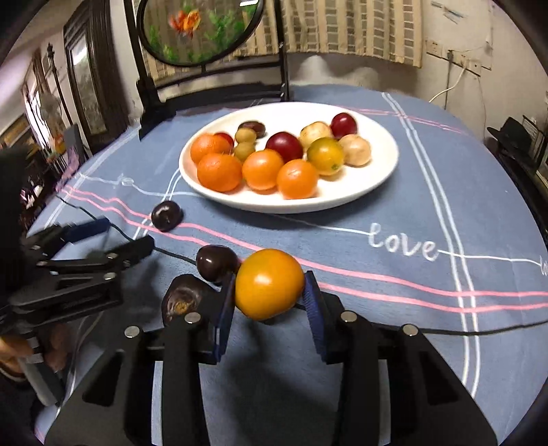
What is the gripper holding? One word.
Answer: Orange
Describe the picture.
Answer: Black gripper fingers are around a round orange fruit above a blue-covered table, with dark fruits nearby and a white plate of mixed fruit behind.
Which one is farther, camera-wise: the yellow-orange fruit at (269,285) or the plate at (291,206)?
Answer: The plate.
From the camera's point of view, is the smooth dark plum at (218,262) or the spot at (389,65) farther away?
Answer: The spot at (389,65).
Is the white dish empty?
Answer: No, the white dish is filled with items.
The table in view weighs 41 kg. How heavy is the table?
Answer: 41 kg
